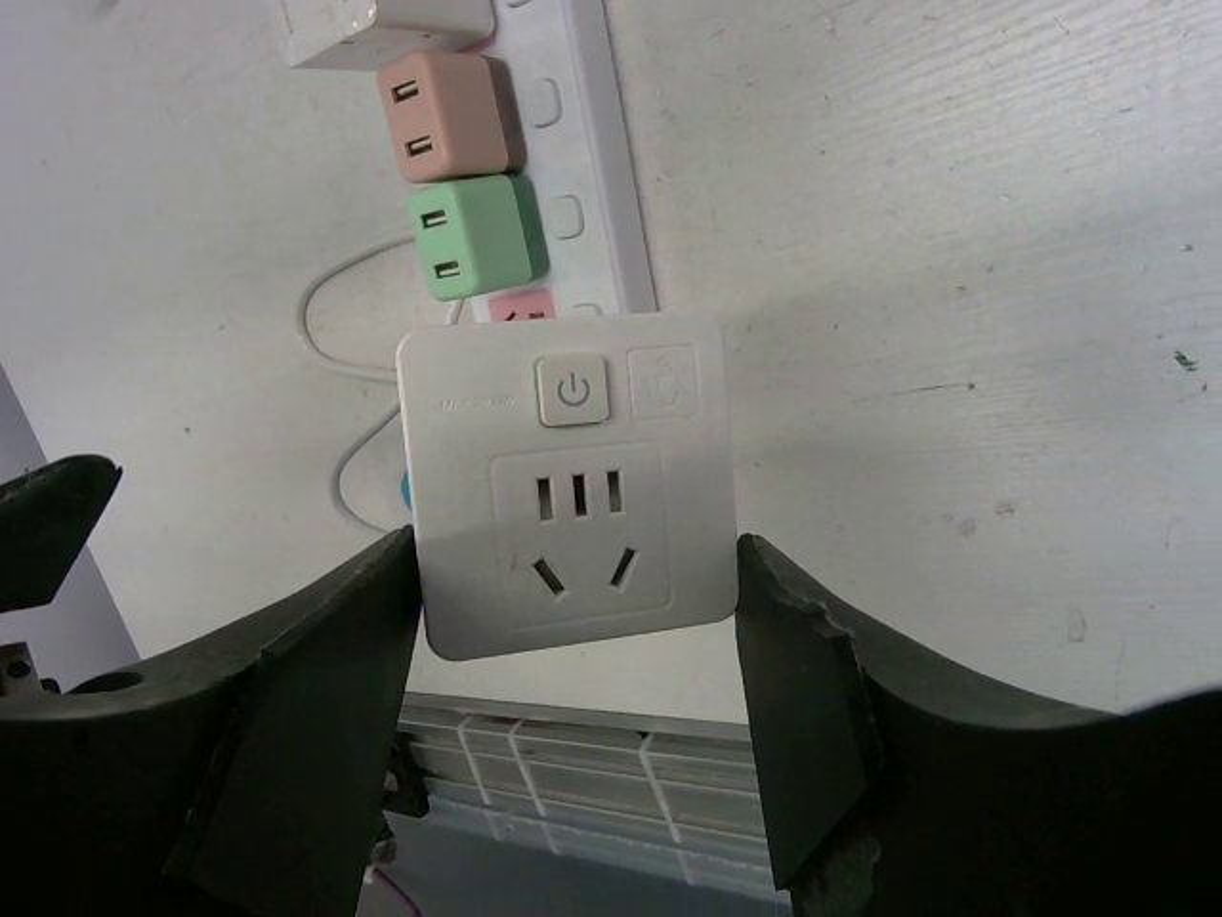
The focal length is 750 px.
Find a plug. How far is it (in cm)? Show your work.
Position in the image: (482, 243)
Edges: (419, 248), (538, 221)
Apparent size = √((538 - 419)² + (248 - 221)²) = 122 px
Real size ≈ 4.8 cm
Distance from the camera = focal length × real size / apparent size = 750 × 4.8 / 122 = 29.5 cm
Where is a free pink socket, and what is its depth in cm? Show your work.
Position in the image: (443, 104)
Edges: (391, 129), (502, 101)
Apparent size = √((502 - 391)² + (129 - 101)²) = 114 px
Real size ≈ 4.2 cm
Distance from the camera = focal length × real size / apparent size = 750 × 4.2 / 114 = 27.6 cm
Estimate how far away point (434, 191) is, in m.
0.261
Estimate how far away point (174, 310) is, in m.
0.496
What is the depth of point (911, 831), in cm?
6.3
